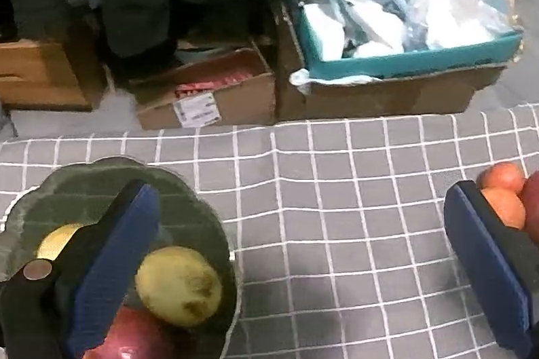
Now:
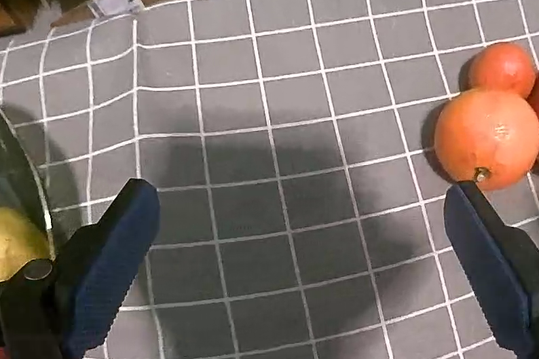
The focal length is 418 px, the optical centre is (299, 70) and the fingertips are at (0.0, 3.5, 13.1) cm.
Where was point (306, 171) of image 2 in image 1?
[384, 235]
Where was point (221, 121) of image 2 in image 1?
[331, 204]
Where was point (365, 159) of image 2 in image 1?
[418, 231]
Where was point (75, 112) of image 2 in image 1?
[223, 190]
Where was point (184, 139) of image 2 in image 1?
[309, 212]
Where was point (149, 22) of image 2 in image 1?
[281, 135]
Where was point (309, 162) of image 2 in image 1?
[385, 231]
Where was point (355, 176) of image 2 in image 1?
[412, 240]
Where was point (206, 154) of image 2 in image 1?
[324, 223]
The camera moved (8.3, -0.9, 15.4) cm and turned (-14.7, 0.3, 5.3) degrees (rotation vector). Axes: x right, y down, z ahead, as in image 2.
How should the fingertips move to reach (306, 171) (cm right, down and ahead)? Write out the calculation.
In image 1: (384, 235)
Lens distortion: too large to triangulate
Depth by eye ≈ 24.2 cm
Right of the camera = (x − centre x) × depth / focal length = (306 − 299) × 24.2 / 418 = 0.4 cm
Down from the camera = (y − centre y) × depth / focal length = (171 − 70) × 24.2 / 418 = 5.8 cm
Offset = (right, down, depth) − fingertips = (0.4, 5.8, 24.2) − (0.0, 3.5, 13.1) = (0.4, 2.3, 11.1) cm
Would the fingertips close on that exact spot? no
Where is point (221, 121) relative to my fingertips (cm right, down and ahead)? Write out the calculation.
In image 1: (331, 204)
Lens distortion: small
Without the rotation = (331, 204) rotated by (14.7, -0.3, -5.3) degrees = (334, 89)
Disparity in x = 334 − 221 = 113 px
Pixels from centre = 334 − 299 = 35 px
Depth = (focal length × move right − pixels from centre × move ahead) / disparity = (418 × 8.3 − 35 × 15.4) / 113 = (3469.4 − 539) / 113 = 2930.4 / 113 = 25.9 cm
Right of the camera = (x − centre x) × depth / focal length = (221 − 299) × 25.9 / 418 = -4.8 cm
Down from the camera = (y − centre y) × depth / focal length = (121 − 70) × 25.9 / 418 = 3.2 cm
Offset = (right, down, depth) − fingertips = (-4.8, 3.2, 25.9) − (0.0, 3.5, 13.1) = (-4.8, -0.3, 12.8) cm
Would the fingertips close on that exact spot? no
